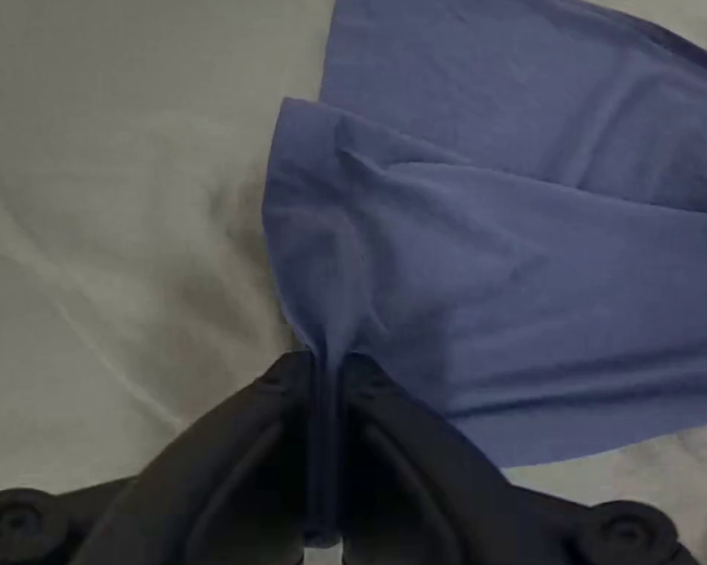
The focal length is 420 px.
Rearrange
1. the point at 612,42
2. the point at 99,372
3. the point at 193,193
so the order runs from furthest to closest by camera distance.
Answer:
the point at 612,42 → the point at 193,193 → the point at 99,372

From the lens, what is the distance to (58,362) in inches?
5.88

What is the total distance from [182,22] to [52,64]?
0.091 m

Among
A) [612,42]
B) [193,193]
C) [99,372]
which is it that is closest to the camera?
[99,372]

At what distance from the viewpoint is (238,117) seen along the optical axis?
0.643ft

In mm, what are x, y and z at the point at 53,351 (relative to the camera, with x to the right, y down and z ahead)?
(-125, 37, 150)

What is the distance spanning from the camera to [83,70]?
0.633 feet

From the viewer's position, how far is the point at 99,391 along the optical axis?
14.9cm

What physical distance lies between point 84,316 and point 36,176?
8.2cm

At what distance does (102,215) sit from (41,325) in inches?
2.31

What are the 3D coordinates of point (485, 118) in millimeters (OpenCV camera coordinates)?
(75, -88, 214)

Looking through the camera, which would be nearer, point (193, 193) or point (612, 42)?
point (193, 193)

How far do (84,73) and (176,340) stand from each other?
17.1cm

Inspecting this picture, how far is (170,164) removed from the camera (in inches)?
7.21

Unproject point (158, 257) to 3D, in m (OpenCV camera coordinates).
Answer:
(-0.084, -0.008, 0.170)

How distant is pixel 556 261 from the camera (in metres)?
0.184

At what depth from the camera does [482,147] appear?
0.205 m

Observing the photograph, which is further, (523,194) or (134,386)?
(523,194)

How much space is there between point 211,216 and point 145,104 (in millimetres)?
81

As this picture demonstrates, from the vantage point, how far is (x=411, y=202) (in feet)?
0.599

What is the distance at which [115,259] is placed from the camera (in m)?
0.167

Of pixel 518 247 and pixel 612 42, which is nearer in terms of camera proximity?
pixel 518 247

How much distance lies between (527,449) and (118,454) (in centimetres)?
16.4
